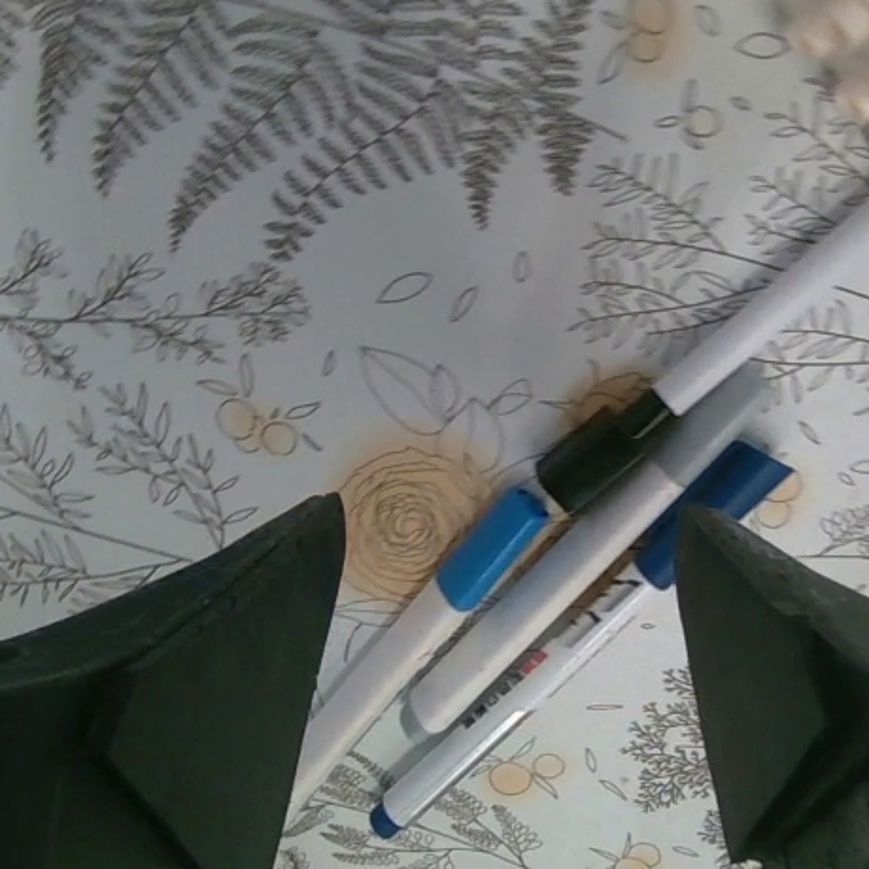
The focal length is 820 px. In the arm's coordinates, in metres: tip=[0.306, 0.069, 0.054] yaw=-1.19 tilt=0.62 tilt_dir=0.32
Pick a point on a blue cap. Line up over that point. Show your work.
Blue cap: at (495, 543)
Where the gripper would land: (496, 457)
Gap right in the picture ≈ -0.001 m
Gap up in the picture ≈ -0.018 m
Picture right, in the arm's axes = (cos(yaw), sin(yaw)) = (cos(-1.19), sin(-1.19)) = (0.372, -0.928)
Picture up, in the arm's axes = (-sin(yaw), cos(yaw)) = (0.928, 0.372)
Move = gap right · picture right + gap up · picture up = -0.001 · (0.372, -0.928) + (-0.018) · (0.928, 0.372) = (-0.017, -0.006) m
New position = tip + move = (0.306, 0.069) + (-0.017, -0.006) = (0.289, 0.063) m
Length of the move = √((-0.017)² + (-0.006)²) = 0.018 m
Lined up before moving (within 0.02 m)? 0.018 < 0.02, so yes
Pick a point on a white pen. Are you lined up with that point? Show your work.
White pen: at (635, 501)
Where the gripper would land: (496, 457)
Gap right in the picture ≈ 0.032 m
Gap up in the picture ≈ -0.007 m
Picture right, in the arm's axes = (cos(yaw), sin(yaw)) = (cos(-1.19), sin(-1.19)) = (0.372, -0.928)
Picture up, in the arm's axes = (-sin(yaw), cos(yaw)) = (0.928, 0.372)
Move = gap right · picture right + gap up · picture up = 0.032 · (0.372, -0.928) + (-0.007) · (0.928, 0.372) = (0.005, -0.032) m
New position = tip + move = (0.306, 0.069) + (0.005, -0.032) = (0.311, 0.037) m
Length of the move = √(0.005² + (-0.032)²) = 0.032 m
Lined up (within 0.02 m)? 0.032 ≥ 0.02, so no
